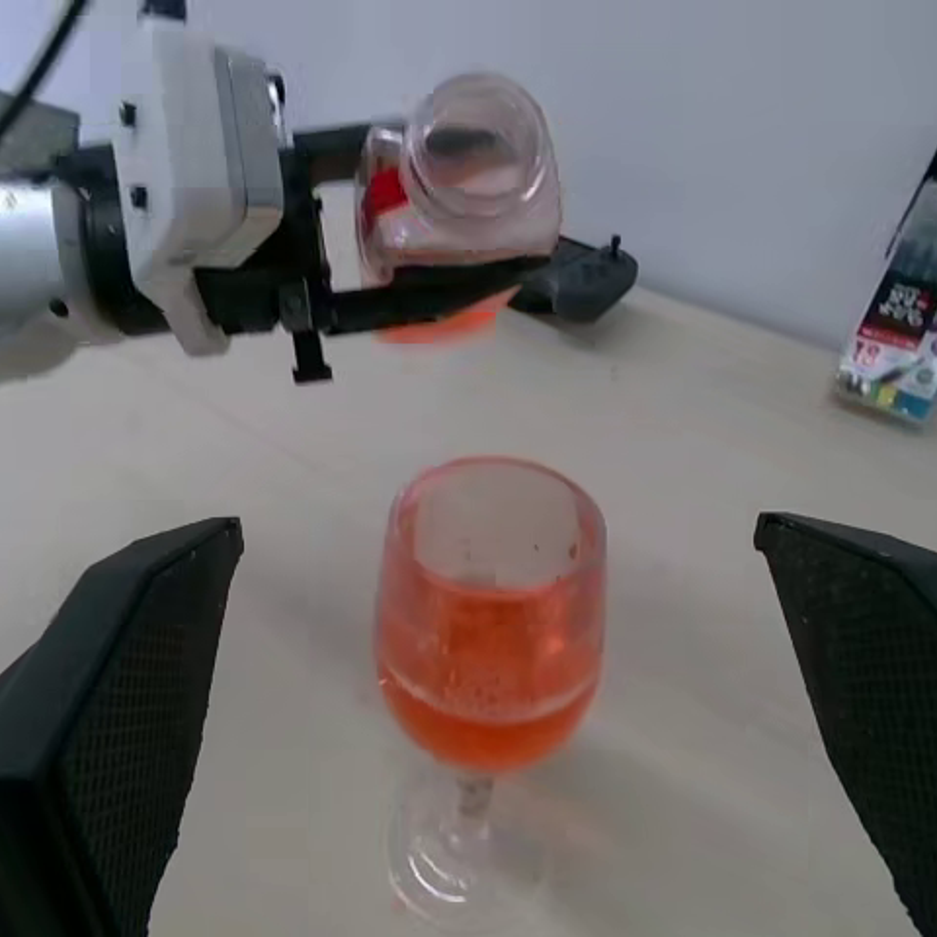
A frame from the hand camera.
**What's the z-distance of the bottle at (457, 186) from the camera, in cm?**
21.0 centimeters.

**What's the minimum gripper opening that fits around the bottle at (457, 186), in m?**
0.057 meters.

